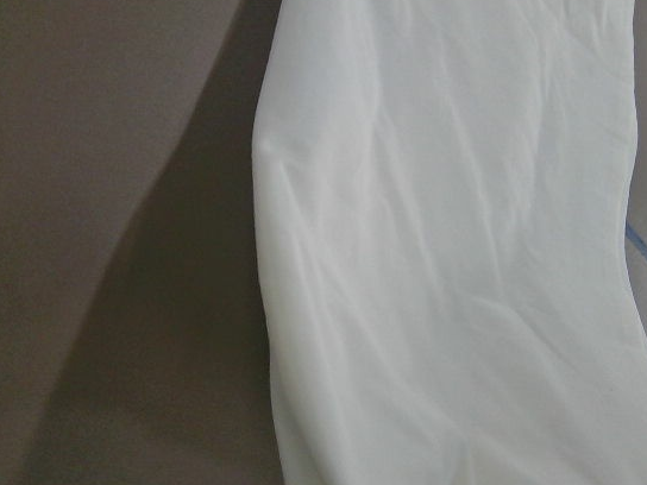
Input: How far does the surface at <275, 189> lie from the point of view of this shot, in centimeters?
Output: 20.4
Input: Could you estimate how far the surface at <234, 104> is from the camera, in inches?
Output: 8.8
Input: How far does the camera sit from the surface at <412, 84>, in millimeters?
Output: 284
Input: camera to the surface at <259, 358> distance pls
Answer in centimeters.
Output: 21.9
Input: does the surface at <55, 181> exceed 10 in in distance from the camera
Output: Nope.
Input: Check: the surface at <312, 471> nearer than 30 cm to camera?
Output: Yep.
